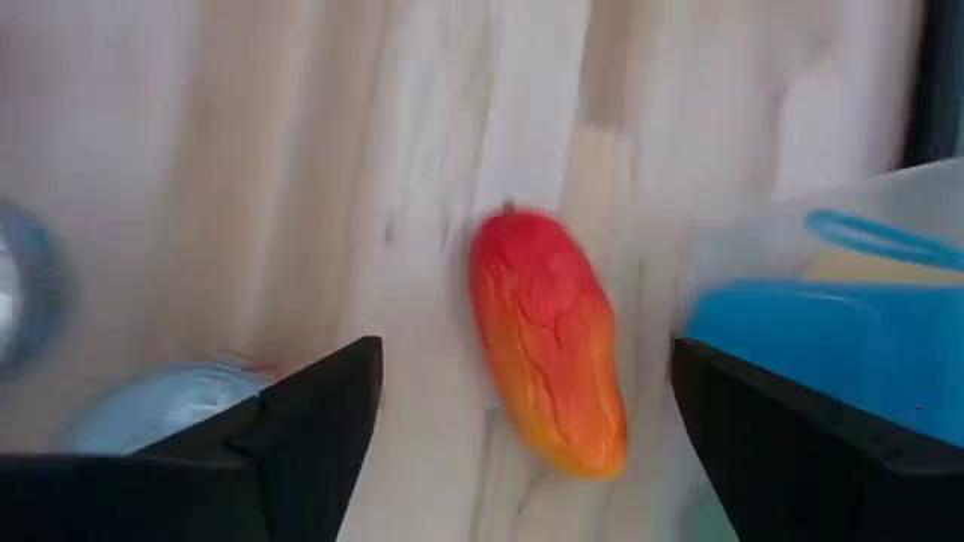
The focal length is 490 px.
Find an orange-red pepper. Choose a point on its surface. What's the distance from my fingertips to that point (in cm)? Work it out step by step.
Where the fingertips would meet: pixel (531, 357), depth ≈ 10.9 cm
Orange-red pepper: pixel (544, 313), depth ≈ 19.1 cm
Forward = object depth − fingertip depth = 19.1 − 10.9 = 8.2 cm
Right of the fingertips ≈ 1.3 cm
Down from the fingertips ≈ -0.3 cm
Total distance = √(forward² + right² + down²) = √(8.2² + 1.3² + (-0.3)²) = 8.3 cm
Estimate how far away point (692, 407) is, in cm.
9.8
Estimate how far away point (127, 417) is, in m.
0.170
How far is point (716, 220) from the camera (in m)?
0.275
